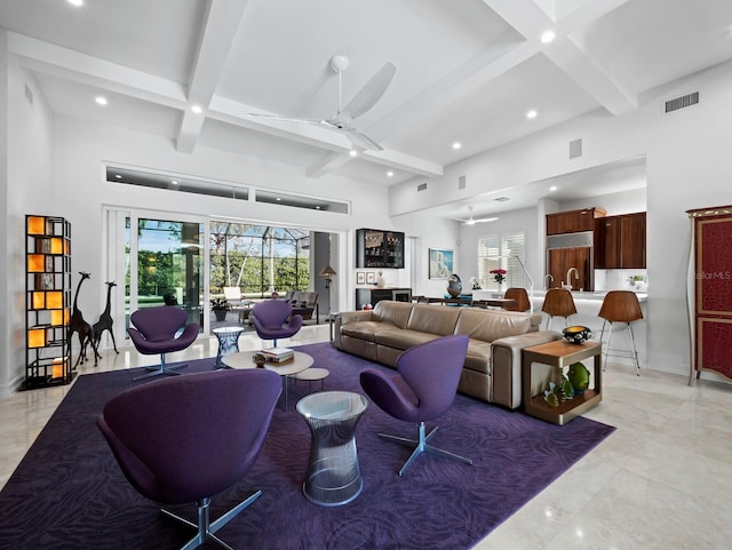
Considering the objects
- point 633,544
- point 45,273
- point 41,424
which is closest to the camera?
point 633,544

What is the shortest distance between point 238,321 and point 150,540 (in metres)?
8.18

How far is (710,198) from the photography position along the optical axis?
13.2 feet

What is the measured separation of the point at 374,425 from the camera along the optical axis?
286cm

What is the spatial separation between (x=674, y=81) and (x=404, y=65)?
3429 mm

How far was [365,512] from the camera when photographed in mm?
1811

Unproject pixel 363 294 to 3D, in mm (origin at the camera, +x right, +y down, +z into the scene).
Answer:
(-73, 496, 8742)

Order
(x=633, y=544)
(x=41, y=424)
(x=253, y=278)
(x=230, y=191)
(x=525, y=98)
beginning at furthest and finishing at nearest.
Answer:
(x=253, y=278), (x=230, y=191), (x=525, y=98), (x=41, y=424), (x=633, y=544)

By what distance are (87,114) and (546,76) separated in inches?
258

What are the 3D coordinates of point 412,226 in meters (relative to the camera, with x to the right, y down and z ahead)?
(1.32, -1.37, 9.77)

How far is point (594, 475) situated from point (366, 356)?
124 inches

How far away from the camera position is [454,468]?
7.33 ft

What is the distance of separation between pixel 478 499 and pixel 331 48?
166 inches

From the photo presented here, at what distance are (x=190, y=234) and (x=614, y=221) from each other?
8.48 metres

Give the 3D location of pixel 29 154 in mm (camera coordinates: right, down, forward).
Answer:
(-4028, -1436, 4102)

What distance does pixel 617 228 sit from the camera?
7.02 meters

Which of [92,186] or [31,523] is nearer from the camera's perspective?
[31,523]

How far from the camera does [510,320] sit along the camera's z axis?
152 inches

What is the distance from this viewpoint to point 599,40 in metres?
3.56

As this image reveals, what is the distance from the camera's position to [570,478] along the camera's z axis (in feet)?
6.92

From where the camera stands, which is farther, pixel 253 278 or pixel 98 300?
pixel 253 278

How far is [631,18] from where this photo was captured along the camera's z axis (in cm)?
327
